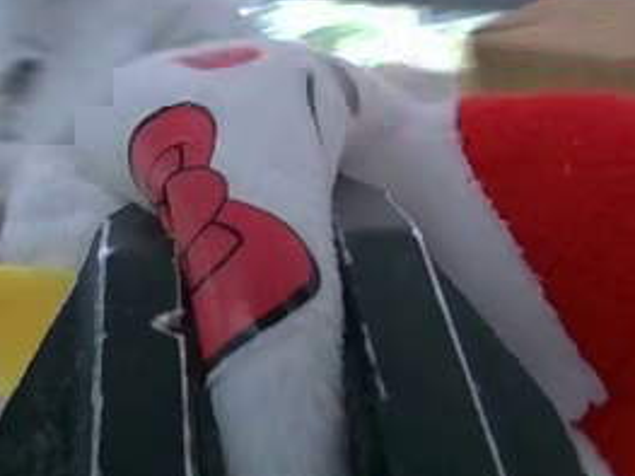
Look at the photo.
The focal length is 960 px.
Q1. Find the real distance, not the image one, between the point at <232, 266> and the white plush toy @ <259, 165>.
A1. 0.013 metres

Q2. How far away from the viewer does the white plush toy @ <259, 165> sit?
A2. 0.081 metres

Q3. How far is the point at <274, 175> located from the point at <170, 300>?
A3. 0.016 metres

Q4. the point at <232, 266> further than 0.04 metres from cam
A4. yes

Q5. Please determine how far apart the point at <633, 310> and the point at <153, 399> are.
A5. 0.060 metres

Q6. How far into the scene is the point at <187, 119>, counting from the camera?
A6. 0.087 metres

